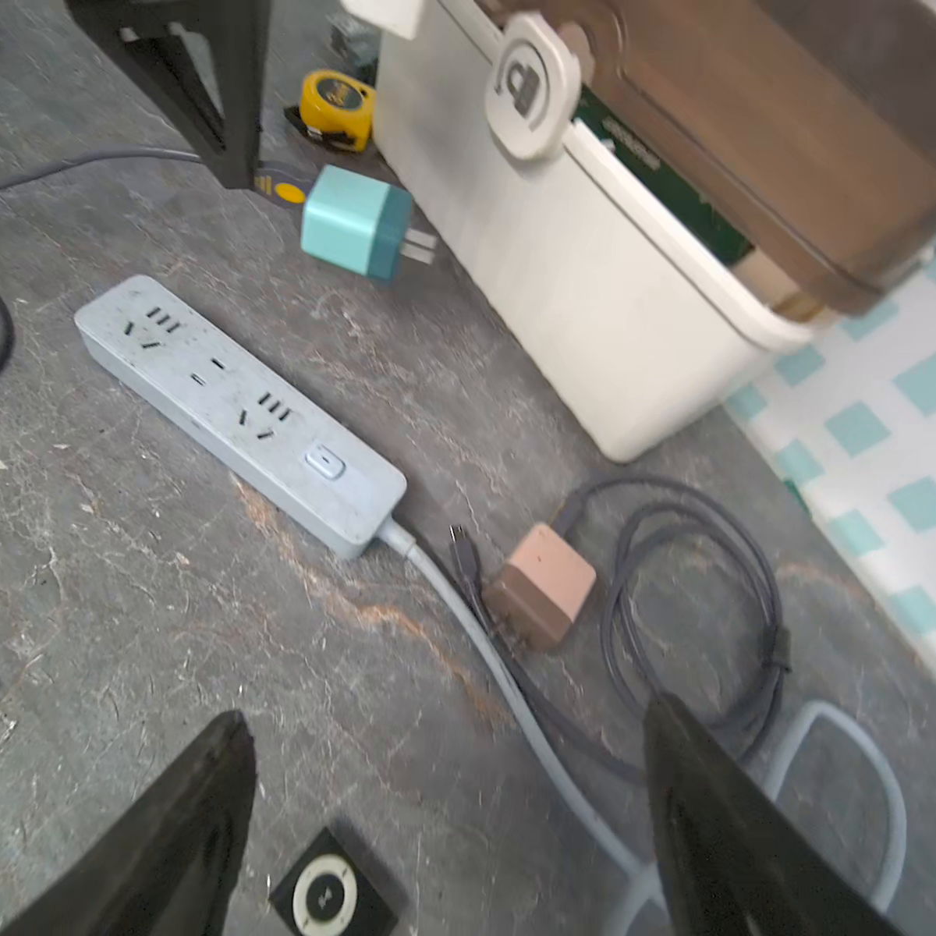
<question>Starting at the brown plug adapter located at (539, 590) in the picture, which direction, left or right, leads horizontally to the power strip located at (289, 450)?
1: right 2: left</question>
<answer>2</answer>
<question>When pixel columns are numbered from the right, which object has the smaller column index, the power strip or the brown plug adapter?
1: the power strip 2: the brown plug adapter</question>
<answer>2</answer>
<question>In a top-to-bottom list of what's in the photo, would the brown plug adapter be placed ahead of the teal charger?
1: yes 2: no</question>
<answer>2</answer>
